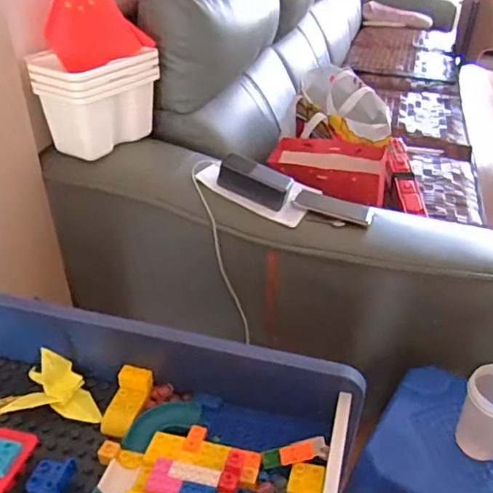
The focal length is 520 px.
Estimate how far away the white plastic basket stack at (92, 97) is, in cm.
95.4
